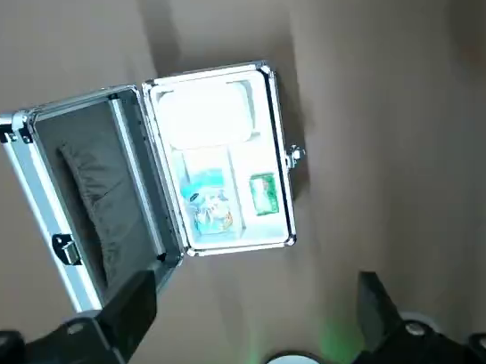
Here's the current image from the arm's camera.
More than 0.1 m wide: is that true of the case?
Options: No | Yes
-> Yes
